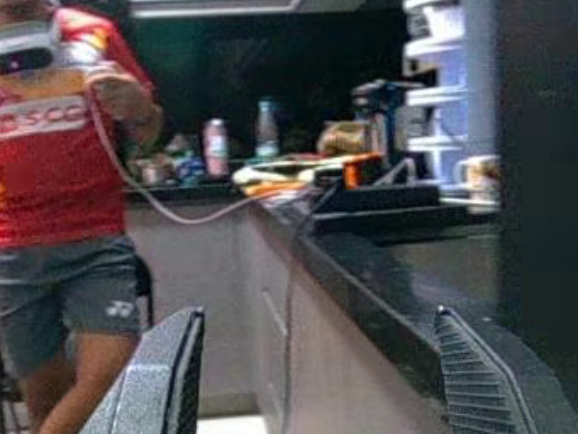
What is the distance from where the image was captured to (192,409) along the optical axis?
91 millimetres

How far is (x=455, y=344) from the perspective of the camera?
10.2cm

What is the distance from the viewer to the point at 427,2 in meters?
1.186

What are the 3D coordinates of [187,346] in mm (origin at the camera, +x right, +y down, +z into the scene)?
(-14, 18, 94)

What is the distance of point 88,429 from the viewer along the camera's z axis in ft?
0.260

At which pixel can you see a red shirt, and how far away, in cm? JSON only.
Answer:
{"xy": [39, 143], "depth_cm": 128.2}

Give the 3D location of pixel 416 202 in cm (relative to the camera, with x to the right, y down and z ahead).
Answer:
(16.9, -1.9, 93.1)

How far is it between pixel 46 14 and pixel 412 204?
0.825 meters

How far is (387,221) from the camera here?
895mm

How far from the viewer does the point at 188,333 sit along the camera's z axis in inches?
3.87

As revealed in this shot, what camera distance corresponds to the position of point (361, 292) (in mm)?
561

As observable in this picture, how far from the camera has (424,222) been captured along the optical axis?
91.2cm
